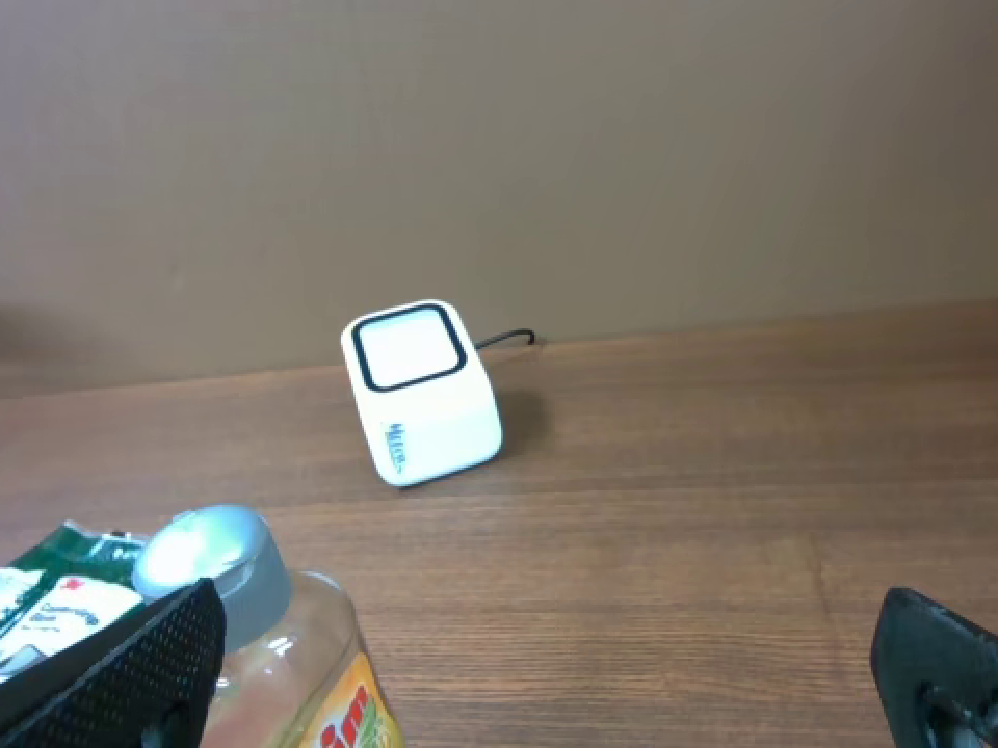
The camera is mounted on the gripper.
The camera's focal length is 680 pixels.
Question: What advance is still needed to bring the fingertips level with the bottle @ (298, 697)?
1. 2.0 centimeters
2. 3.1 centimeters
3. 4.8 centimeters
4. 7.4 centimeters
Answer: 3

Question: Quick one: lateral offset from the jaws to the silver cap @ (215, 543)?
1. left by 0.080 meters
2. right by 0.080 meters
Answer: 1

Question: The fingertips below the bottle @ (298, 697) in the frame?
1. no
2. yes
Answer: 1

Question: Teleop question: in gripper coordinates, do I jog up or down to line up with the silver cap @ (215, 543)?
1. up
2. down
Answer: 2

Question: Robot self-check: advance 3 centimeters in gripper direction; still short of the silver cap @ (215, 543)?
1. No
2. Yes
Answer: 2

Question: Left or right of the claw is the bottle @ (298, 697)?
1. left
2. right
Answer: 1

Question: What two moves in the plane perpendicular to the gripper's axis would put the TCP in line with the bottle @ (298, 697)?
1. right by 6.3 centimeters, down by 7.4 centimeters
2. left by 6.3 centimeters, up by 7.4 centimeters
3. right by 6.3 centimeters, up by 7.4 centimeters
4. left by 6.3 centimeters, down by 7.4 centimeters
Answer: 4

